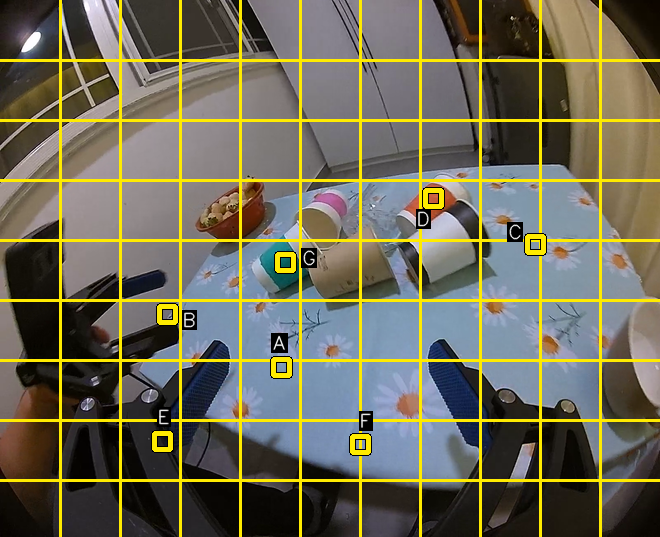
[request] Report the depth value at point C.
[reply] 24.2 cm
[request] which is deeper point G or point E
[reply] point G
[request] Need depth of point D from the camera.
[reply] 28.5 cm
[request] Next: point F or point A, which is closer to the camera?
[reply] point F
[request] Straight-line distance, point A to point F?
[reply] 12.8 cm
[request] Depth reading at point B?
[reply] 68.4 cm
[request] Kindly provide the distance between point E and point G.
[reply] 28.9 cm
